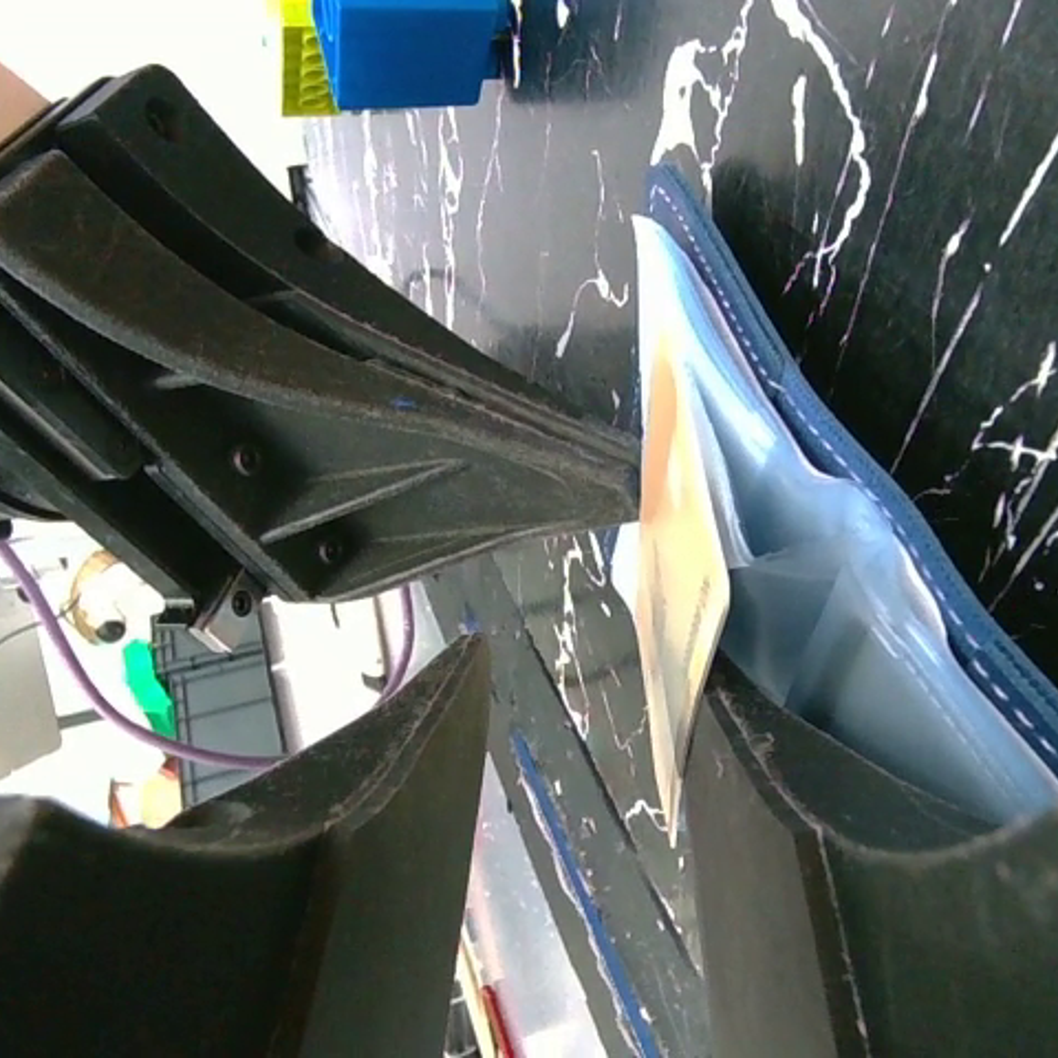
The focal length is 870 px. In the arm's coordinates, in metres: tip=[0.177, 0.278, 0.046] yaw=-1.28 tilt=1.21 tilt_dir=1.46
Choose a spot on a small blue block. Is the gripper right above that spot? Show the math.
Small blue block: at (395, 54)
Spot straight below the gripper: (646, 637)
Gap right in the picture ≈ -0.126 m
Gap up in the picture ≈ 0.093 m
Picture right, in the arm's axes = (cos(yaw), sin(yaw)) = (cos(-1.28), sin(-1.28)) = (0.287, -0.958)
Picture up, in the arm's axes = (-sin(yaw), cos(yaw)) = (0.958, 0.287)
Move = gap right × picture right + gap up × picture up = -0.126 × (0.287, -0.958) + 0.093 × (0.958, 0.287) = (0.053, 0.147) m
New position = tip + move = (0.177, 0.278) + (0.053, 0.147) = (0.230, 0.425) m
Length of the move = √(0.053² + 0.147²) = 0.156 m
Lined up (within 0.02 m)? 0.156 ≥ 0.02, so no
